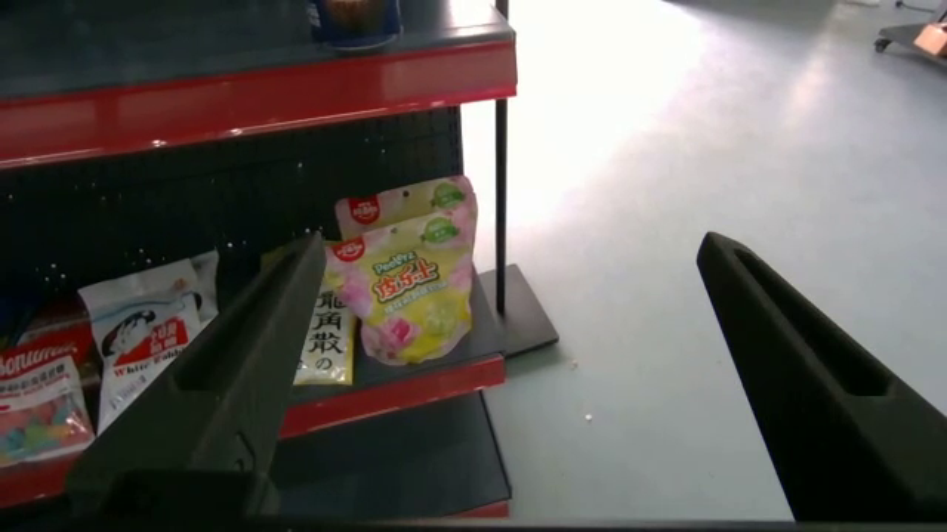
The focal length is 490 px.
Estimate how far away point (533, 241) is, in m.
1.619
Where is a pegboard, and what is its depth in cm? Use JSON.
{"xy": [107, 216], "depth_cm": 72.6}
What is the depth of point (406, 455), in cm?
102.2
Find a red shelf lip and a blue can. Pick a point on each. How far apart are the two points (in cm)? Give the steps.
Red shelf lip: at (110, 120), depth ≈ 31.7 cm
Blue can: at (357, 24), depth ≈ 33.1 cm
Offset across the image ≈ 17.2 cm
Depth offset = 33.1 - 31.7 = 1.4 cm
Total distance = sqrt(offset across the image^2 + depth offset^2) = sqrt(17.2^2 + 1.4^2) = 17.3 cm
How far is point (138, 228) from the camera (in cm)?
74.8
